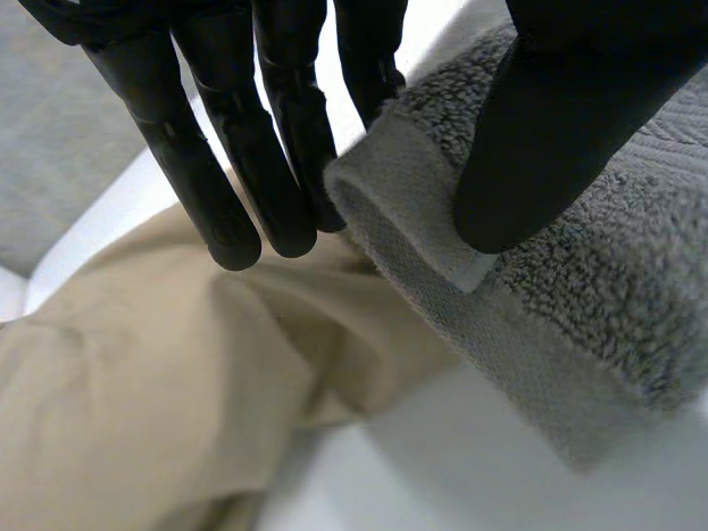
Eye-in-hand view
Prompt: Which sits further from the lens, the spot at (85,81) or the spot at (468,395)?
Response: The spot at (85,81)

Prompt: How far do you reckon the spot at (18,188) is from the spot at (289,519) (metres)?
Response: 0.611 metres

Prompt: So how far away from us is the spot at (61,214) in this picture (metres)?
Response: 0.610 metres

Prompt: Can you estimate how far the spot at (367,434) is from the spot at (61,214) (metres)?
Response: 0.617 metres

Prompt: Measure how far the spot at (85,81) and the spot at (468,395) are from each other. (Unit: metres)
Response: 0.619 metres

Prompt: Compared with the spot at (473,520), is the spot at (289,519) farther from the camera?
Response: Yes

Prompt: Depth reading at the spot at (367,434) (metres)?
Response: 0.167 metres

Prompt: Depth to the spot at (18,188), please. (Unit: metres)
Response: 0.573 metres

